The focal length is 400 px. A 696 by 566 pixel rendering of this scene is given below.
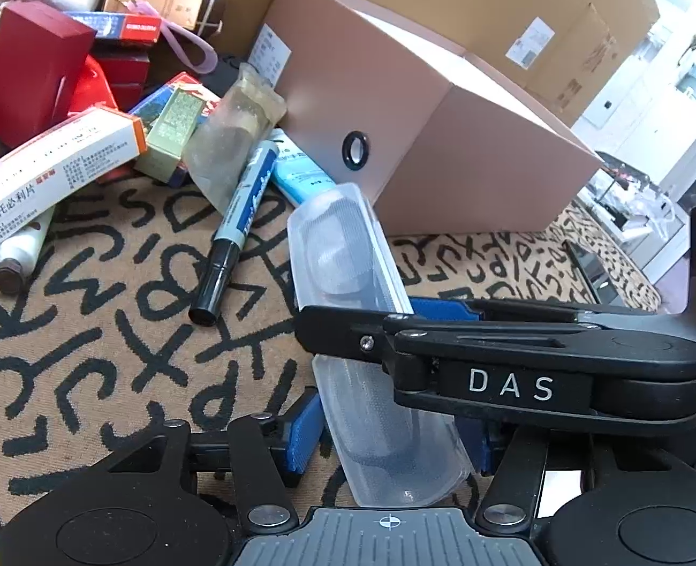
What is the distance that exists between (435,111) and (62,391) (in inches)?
8.70

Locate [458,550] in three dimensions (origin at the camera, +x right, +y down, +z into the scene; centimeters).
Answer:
(1.6, 4.1, 5.0)

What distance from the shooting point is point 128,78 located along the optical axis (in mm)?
236

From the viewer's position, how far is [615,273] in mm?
500

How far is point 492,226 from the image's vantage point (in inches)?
14.03

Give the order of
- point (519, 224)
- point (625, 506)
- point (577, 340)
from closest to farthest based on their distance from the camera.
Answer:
1. point (625, 506)
2. point (577, 340)
3. point (519, 224)

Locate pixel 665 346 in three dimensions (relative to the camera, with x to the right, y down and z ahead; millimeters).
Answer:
(81, 16, 78)

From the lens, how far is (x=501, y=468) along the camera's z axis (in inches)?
2.86

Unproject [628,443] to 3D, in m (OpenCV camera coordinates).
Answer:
(0.068, 0.039, 0.074)

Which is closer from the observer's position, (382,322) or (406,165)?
(382,322)

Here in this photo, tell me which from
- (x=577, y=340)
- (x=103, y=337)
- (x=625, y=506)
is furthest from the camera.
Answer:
(x=103, y=337)

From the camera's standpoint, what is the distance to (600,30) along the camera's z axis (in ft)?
1.82

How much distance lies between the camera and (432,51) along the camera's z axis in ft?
1.52

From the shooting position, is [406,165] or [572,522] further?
[406,165]

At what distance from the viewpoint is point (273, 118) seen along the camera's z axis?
284 millimetres

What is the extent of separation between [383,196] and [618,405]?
192 millimetres

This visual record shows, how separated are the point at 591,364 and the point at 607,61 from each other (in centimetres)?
93.5

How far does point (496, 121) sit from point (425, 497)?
21.7cm

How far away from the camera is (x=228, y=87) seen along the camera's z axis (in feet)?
0.96

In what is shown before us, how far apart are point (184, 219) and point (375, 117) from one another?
0.427 ft

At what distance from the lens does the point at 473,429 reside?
0.344 feet

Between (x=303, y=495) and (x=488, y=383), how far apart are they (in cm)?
8.6
